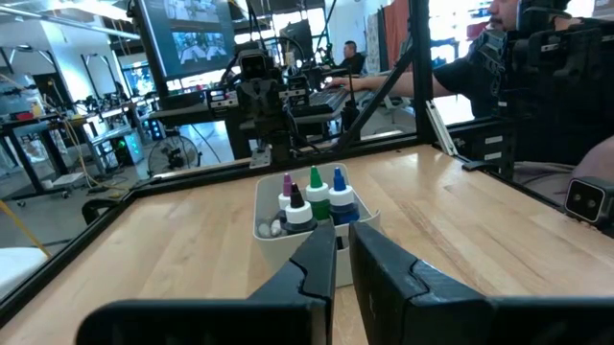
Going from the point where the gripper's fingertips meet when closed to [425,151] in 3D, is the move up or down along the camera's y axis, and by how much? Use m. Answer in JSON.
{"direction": "up", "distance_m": 0.075}

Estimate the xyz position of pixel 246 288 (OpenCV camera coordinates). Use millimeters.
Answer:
(-75, 133, 366)

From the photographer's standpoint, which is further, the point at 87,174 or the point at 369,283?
the point at 87,174

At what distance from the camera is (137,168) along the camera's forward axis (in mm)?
3890

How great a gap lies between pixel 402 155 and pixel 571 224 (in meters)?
0.38

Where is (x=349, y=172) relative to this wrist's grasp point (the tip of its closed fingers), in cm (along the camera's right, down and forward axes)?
(7.6, -2.6, 56.1)

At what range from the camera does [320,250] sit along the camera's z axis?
0.266ft

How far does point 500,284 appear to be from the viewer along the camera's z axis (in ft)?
1.00

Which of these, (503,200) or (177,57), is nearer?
(503,200)

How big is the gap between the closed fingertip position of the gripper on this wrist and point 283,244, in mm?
201

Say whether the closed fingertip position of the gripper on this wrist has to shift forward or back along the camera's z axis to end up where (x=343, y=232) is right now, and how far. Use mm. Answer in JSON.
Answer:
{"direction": "forward", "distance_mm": 204}

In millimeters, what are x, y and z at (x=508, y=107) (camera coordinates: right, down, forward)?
(495, -170, 765)

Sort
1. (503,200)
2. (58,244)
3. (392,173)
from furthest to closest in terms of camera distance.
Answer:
(58,244) > (392,173) > (503,200)

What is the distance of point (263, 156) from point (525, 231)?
1.906 ft

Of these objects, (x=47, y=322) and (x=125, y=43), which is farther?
(x=125, y=43)

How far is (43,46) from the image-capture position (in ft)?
12.92

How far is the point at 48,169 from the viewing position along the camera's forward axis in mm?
3751

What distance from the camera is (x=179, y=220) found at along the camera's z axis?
1.907 feet

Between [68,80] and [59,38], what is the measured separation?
51.6 cm

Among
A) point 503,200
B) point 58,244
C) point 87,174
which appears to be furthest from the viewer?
point 87,174

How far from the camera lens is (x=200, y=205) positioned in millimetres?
636

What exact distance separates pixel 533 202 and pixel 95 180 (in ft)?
14.14

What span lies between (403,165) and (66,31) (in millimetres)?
5086

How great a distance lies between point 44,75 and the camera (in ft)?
12.51

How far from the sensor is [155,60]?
1.11 m

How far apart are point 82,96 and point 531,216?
5067 millimetres

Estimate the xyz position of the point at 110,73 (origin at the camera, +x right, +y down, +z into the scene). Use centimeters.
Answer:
(-277.7, -143.9, 430.1)
